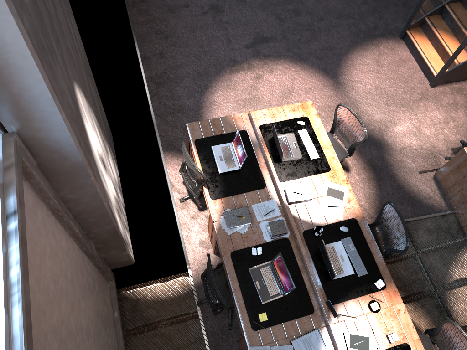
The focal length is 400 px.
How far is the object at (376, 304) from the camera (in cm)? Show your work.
Endpoints: (373, 296), (373, 312)
Real size ≈ 17.2 cm
Size in the image = 312 − 296 = 16 px
Distance from the camera = focal length × real size ÷ size in the image = 400 × 17.2 ÷ 16 = 430.0 cm
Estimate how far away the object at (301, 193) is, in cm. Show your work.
Endpoints: (284, 193), (314, 193)
Real size ≈ 35.0 cm
Size in the image = 314 − 284 = 30 px
Distance from the camera = focal length × real size ÷ size in the image = 400 × 35.0 ÷ 30 = 466.7 cm
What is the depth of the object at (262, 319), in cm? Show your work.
Endpoints: (265, 312), (265, 329)
Real size ≈ 17.4 cm
Size in the image = 329 − 312 = 17 px
Distance from the camera = focal length × real size ÷ size in the image = 400 × 17.4 ÷ 17 = 409.4 cm
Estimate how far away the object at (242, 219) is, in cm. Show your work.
Endpoints: (219, 220), (251, 220)
Real size ≈ 35.3 cm
Size in the image = 251 − 219 = 32 px
Distance from the camera = focal length × real size ÷ size in the image = 400 × 35.3 ÷ 32 = 441.2 cm
